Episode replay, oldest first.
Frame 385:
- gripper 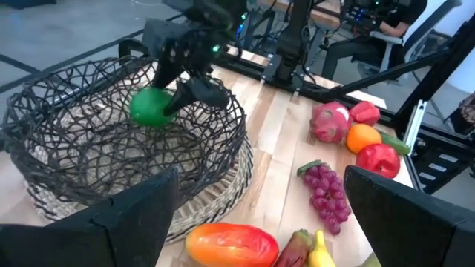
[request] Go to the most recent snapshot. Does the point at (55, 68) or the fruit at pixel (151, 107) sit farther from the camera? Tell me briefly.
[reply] The point at (55, 68) is farther.
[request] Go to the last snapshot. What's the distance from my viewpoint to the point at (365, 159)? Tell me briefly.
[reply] Around 49.2 centimeters.
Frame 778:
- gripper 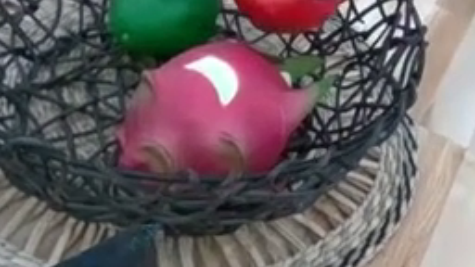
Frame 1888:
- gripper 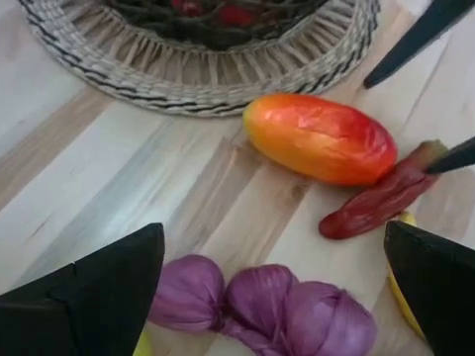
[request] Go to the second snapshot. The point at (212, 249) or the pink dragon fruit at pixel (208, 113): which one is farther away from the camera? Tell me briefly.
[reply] That's the point at (212, 249).
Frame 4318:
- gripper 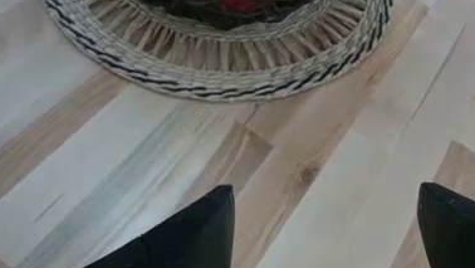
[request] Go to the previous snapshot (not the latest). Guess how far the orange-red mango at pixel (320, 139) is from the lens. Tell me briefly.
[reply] 22.2 centimeters.
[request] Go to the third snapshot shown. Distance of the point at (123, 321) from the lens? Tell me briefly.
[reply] The camera is 7.9 centimeters from the point at (123, 321).
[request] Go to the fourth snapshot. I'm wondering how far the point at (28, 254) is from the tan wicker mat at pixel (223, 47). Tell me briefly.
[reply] Just about 22.6 centimeters.
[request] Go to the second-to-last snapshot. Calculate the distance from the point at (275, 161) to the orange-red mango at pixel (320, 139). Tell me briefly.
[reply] Around 5.6 centimeters.
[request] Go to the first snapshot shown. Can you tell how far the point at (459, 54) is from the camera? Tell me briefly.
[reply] Approximately 54.2 centimeters.
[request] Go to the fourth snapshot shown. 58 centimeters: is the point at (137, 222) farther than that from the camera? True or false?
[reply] false
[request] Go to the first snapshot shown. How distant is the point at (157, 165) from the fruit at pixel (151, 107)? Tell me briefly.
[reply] Estimated: 9.6 centimeters.
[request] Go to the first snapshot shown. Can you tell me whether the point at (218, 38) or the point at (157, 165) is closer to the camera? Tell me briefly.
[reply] The point at (218, 38) is the nearer one.
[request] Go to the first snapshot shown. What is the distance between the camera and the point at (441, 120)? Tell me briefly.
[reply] The point at (441, 120) sits about 265.9 centimeters away.
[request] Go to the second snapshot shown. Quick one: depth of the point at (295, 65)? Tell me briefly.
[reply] That's 45.0 centimeters.
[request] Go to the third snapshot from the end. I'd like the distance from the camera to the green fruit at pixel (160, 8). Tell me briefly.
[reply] I'd estimate 43.1 centimeters.
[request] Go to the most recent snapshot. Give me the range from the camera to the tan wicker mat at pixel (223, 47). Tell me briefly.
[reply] 38.4 centimeters or so.
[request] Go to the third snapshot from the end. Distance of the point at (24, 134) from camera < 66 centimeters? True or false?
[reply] true
